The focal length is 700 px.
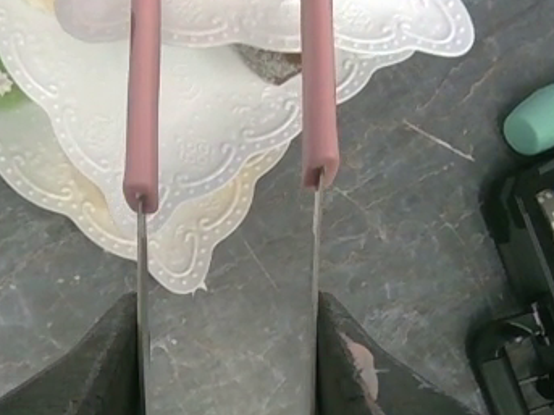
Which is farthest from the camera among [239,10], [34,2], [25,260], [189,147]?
[25,260]

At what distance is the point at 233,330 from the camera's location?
1.591ft

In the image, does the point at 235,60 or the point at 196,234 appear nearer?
the point at 235,60

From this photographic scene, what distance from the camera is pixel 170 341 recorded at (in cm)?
46.9

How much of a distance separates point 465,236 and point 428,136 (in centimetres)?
8.4

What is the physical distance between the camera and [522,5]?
59.2 centimetres

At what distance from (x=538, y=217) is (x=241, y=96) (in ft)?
0.874

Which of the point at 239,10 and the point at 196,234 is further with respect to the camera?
the point at 196,234

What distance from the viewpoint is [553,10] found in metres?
0.603

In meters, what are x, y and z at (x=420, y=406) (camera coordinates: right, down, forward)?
(0.018, 0.025, 0.087)

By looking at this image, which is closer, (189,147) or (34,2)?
(34,2)

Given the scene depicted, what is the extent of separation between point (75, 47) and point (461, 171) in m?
0.337

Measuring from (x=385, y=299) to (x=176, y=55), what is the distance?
26.4 centimetres

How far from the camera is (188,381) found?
1.546ft

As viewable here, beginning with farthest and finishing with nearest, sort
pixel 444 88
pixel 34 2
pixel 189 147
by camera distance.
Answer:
pixel 444 88, pixel 189 147, pixel 34 2

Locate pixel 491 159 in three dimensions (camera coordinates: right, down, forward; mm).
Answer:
(170, -38, 570)

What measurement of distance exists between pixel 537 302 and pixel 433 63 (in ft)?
0.650

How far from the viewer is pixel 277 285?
498mm

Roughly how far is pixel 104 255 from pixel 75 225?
0.028m

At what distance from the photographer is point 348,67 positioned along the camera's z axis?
371mm

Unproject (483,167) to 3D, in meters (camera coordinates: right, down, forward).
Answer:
(0.163, -0.032, 0.567)

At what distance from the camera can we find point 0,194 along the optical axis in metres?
0.438

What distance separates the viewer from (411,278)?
536mm
